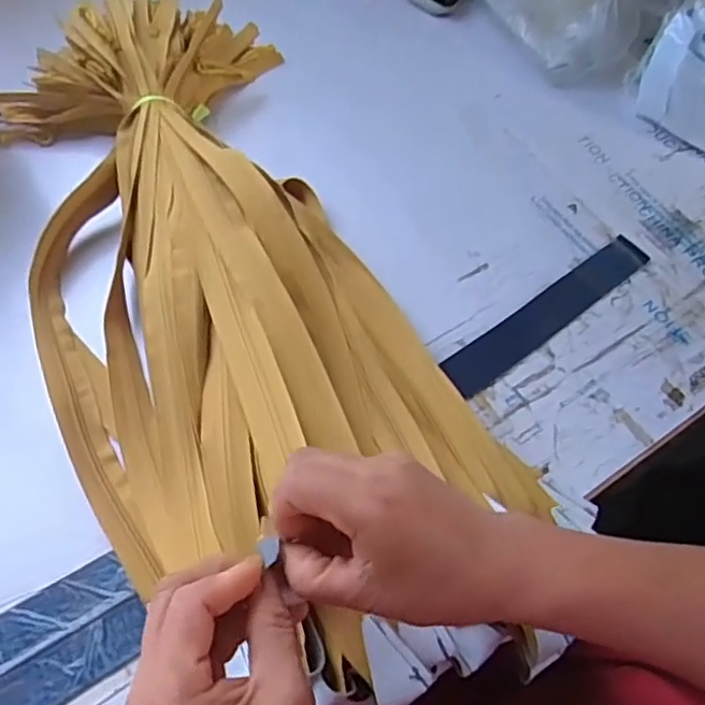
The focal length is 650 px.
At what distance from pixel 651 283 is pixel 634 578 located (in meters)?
0.340

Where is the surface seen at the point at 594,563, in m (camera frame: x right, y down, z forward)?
(0.126, 0.110, 0.338)

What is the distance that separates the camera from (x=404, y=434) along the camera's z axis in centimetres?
48.0

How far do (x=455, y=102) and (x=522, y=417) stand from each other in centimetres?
37.9

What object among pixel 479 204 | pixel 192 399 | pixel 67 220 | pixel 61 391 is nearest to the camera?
pixel 192 399

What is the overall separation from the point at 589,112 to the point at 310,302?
403mm

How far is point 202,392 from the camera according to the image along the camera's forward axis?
474 millimetres

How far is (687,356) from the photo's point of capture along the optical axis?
55.4cm

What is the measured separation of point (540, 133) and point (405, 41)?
20.7cm

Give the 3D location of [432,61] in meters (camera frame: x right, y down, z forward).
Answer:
(0.093, -0.339, 0.737)

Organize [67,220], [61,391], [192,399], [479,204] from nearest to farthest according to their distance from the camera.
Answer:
1. [192,399]
2. [61,391]
3. [67,220]
4. [479,204]

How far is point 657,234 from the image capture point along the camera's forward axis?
2.016 feet

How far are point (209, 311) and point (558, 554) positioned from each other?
0.989ft

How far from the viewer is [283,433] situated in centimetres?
43.8

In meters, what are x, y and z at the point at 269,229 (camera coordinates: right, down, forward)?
(-0.068, -0.101, 0.530)

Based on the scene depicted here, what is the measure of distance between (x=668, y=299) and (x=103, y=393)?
0.500 metres

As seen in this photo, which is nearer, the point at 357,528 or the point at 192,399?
the point at 357,528

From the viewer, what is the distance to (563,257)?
60.6 cm

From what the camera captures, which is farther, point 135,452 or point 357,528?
point 135,452

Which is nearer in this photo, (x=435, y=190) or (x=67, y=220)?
(x=67, y=220)

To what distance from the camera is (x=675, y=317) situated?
1.882 ft

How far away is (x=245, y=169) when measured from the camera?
54.4cm

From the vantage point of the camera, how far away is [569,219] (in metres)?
0.625
